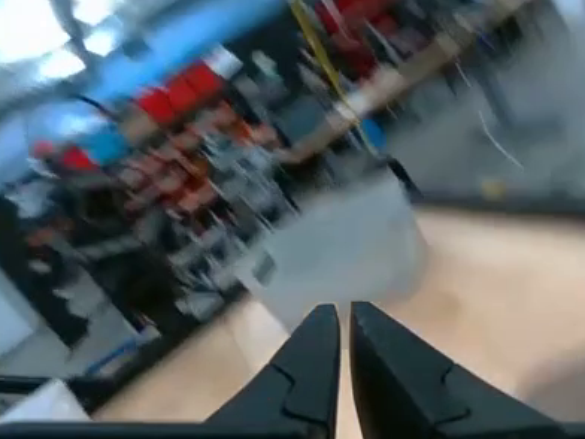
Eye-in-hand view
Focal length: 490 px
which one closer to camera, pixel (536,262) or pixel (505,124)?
I'd say pixel (536,262).
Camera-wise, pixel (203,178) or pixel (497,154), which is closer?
Should be pixel (203,178).
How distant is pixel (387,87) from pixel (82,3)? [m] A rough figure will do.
~2.7 metres
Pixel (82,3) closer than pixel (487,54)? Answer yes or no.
no
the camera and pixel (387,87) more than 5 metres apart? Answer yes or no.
no
